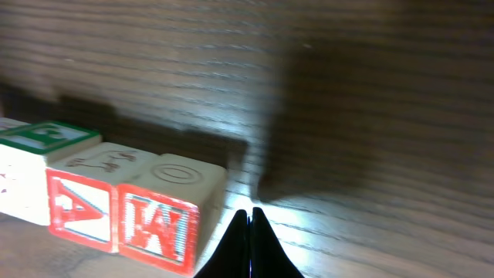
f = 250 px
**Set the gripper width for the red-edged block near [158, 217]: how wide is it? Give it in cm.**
2.8cm

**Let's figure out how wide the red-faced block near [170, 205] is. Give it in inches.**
1.4in

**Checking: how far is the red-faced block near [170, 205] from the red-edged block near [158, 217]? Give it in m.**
0.007m

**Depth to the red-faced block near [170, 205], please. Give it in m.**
0.081m

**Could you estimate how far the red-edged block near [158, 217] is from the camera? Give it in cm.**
8.3cm

